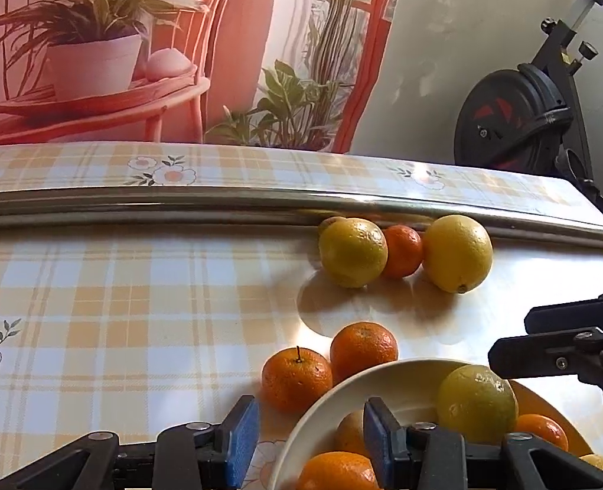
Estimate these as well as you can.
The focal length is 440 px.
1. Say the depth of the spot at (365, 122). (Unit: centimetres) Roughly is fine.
148 centimetres.
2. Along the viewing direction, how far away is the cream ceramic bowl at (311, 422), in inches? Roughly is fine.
7 inches.
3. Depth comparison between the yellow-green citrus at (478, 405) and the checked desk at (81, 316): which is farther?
The checked desk.
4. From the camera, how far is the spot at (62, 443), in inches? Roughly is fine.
7 inches.
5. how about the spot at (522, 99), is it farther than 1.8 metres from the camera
No.
